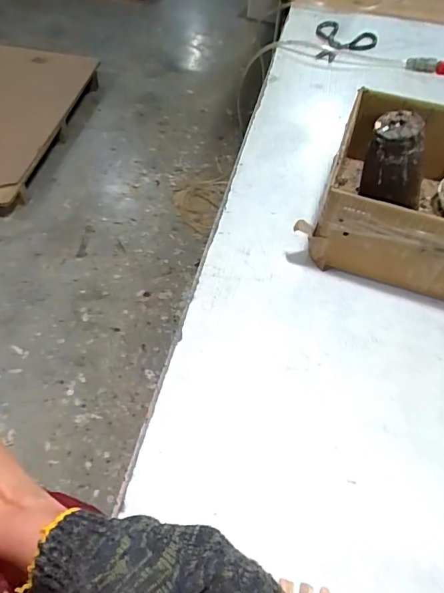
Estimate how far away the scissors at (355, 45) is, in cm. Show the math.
Edges: (316, 36), (377, 36)
True size across the view ~ 14.3 cm
Apparent size = 377 - 316 = 61 px
Focal length ~ 440 px
Depth = focal length * true size / apparent size = 440 * 14.3 / 61 = 103.1 cm
